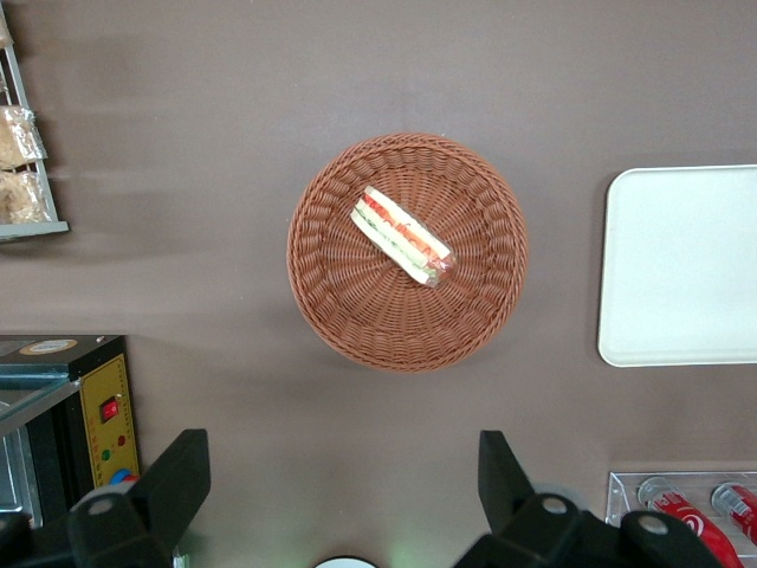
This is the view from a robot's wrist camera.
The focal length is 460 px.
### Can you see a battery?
No

